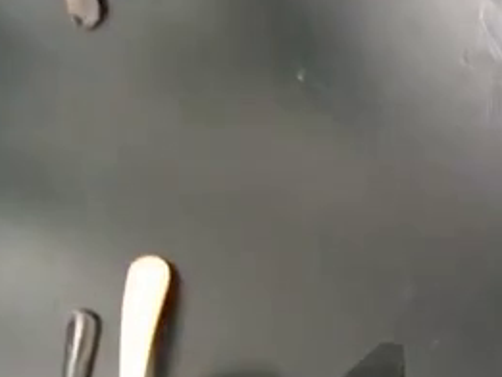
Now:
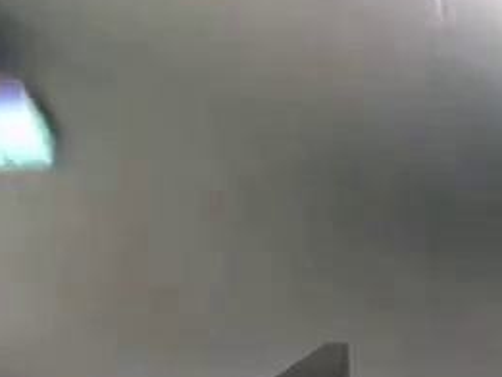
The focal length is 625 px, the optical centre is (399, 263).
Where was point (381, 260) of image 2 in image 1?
out of view
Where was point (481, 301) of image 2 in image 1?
out of view
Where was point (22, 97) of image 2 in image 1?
out of view
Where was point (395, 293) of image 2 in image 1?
out of view
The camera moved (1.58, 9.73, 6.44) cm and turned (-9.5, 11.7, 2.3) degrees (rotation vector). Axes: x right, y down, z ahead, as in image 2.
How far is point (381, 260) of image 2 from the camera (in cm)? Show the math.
Same point in image 1: out of view, so can't triangulate
Estimated depth ≈ 18.6 cm
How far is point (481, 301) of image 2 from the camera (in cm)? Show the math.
Same point in image 1: out of view, so can't triangulate
Estimated depth ≈ 18.4 cm
